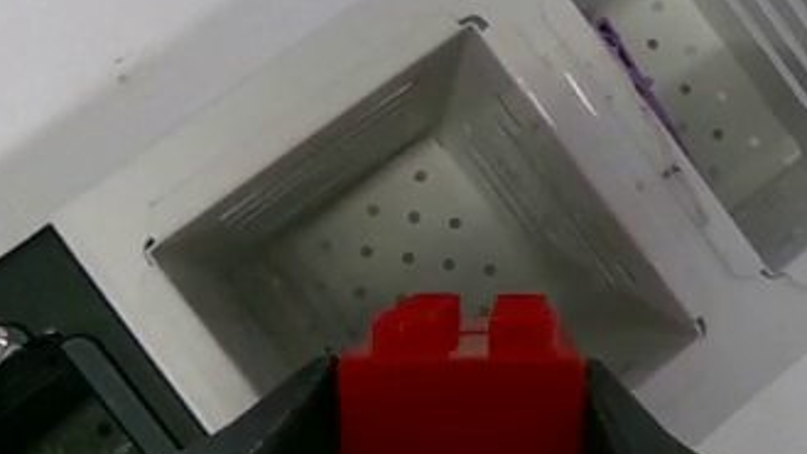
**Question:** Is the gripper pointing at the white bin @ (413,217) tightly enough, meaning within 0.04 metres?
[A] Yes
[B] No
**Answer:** [B] No

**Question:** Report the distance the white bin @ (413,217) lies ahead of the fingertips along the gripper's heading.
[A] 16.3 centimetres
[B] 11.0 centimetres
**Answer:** [B] 11.0 centimetres

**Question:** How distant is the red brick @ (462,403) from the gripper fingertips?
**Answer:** 1.7 centimetres

